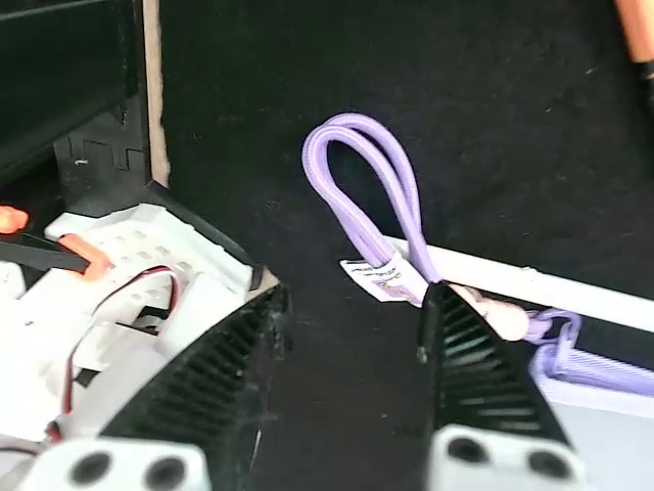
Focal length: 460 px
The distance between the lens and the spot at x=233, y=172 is 18 centimetres.
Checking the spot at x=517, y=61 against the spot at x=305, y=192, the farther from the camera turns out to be the spot at x=305, y=192.
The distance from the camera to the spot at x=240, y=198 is 19 centimetres.
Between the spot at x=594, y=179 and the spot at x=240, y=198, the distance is 13 centimetres.
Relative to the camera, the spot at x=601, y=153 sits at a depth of 17 centimetres.
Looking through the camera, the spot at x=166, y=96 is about 17 centimetres away.
